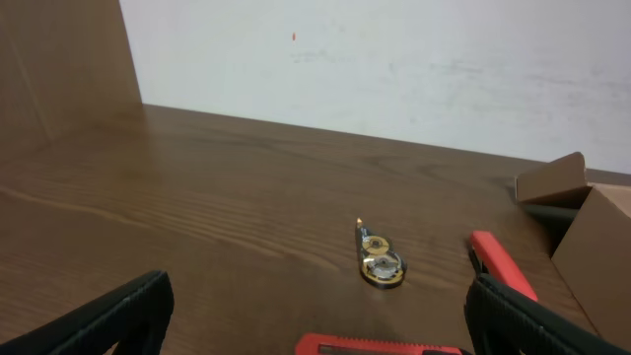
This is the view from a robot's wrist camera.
The lateral move that lines the hand up with the box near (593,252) is 0.257 meters to the right.
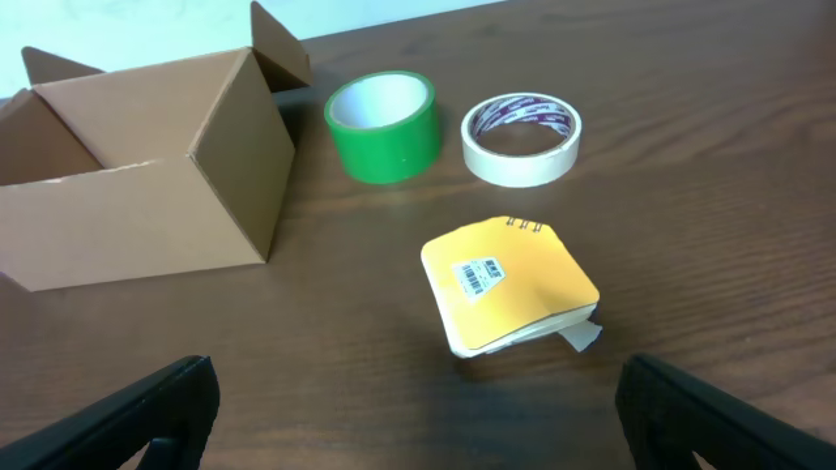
The lateral move that lines the hand up with the green roll near (384,158) is 0.024 meters to the left.
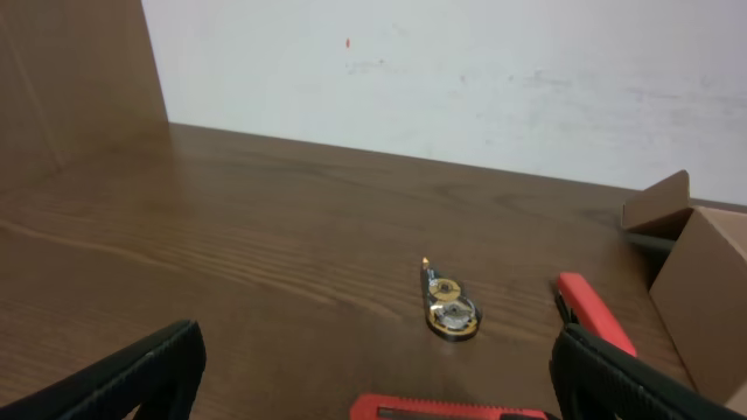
The lateral move that lines the hand up with the box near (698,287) is 0.259 meters to the right.
